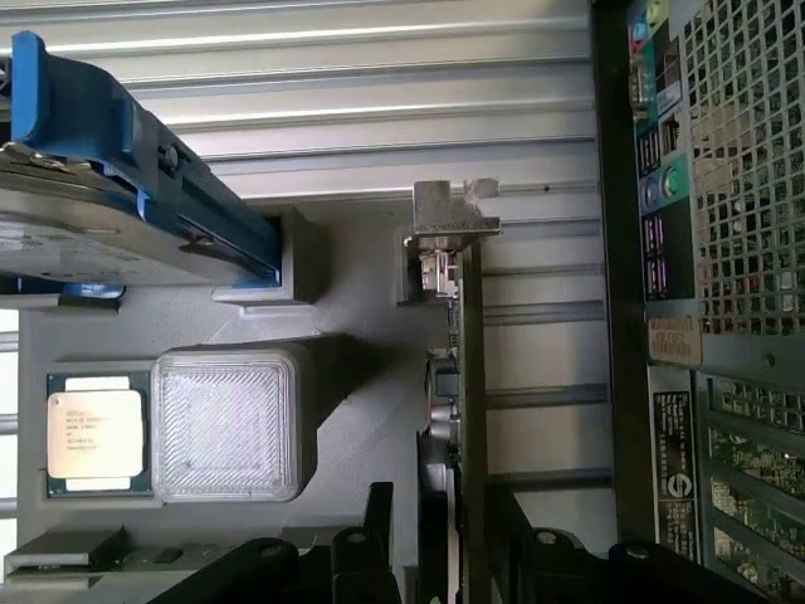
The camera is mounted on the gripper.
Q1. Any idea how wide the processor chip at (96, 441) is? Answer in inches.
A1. About 1.6 inches.

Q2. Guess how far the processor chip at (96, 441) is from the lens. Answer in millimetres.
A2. About 214 millimetres.

